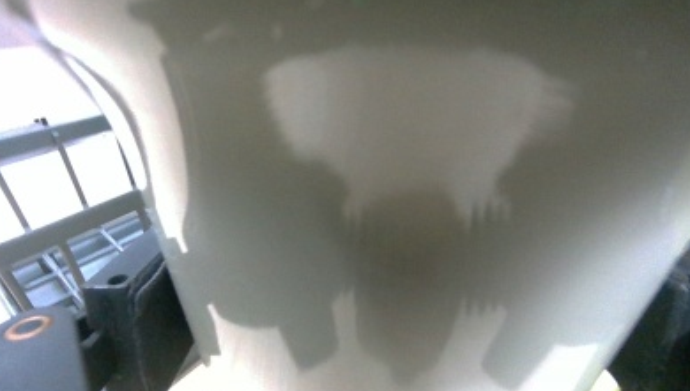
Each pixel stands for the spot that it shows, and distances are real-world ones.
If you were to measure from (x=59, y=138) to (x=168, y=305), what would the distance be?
0.609ft

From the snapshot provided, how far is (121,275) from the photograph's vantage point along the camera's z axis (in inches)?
2.58

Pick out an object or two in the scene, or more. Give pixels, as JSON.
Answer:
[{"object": "tumbler wall", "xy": [416, 156]}]

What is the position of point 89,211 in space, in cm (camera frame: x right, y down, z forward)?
(-8.3, 0.5, 12.4)

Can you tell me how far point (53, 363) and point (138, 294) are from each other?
0.014 m

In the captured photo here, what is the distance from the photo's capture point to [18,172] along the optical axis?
1.190 feet

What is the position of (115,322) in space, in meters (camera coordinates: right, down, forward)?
(-0.038, 0.021, 0.063)

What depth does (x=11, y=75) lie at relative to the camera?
1.281m

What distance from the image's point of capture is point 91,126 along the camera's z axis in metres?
0.220

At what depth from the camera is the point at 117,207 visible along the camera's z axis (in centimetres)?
13.1

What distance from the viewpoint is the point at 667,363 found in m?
0.064

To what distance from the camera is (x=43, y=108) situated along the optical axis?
138.7 centimetres

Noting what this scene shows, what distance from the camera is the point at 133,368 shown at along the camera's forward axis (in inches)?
2.61
